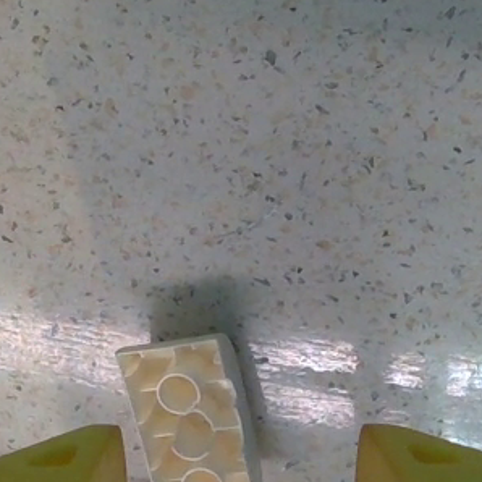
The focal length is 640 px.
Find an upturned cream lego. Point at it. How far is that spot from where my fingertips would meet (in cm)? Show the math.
Where the fingertips would meet: at (239, 456), depth ≈ 9.3 cm
Upturned cream lego: at (191, 434), depth ≈ 19.3 cm
Forward = object depth − fingertip depth = 19.3 − 9.3 = 10.0 cm
Right of the fingertips ≈ -1.3 cm
Down from the fingertips ≈ 3.0 cm
Straight-line distance = √(forward² + right² + down²) = √(10.0² + (-1.3)² + 3.0²) = 10.5 cm
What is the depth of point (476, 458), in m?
0.076
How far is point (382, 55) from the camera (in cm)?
17.9
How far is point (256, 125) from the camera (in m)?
0.189
